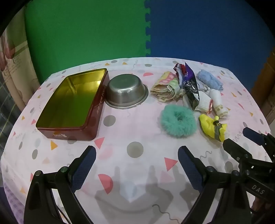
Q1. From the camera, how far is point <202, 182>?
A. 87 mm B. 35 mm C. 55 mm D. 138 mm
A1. C.

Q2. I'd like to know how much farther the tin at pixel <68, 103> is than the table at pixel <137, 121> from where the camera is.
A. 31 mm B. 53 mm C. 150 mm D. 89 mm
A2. B.

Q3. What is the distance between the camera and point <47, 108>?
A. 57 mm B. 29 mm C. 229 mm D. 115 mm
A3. C.

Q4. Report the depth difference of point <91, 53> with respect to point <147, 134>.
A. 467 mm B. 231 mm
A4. B.

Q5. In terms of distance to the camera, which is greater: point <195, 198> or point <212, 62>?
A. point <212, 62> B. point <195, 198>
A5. A.

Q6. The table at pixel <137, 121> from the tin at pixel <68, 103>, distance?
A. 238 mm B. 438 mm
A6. A.

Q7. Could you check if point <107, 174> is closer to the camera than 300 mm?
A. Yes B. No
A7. A.

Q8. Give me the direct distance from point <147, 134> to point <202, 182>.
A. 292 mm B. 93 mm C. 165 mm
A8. C.

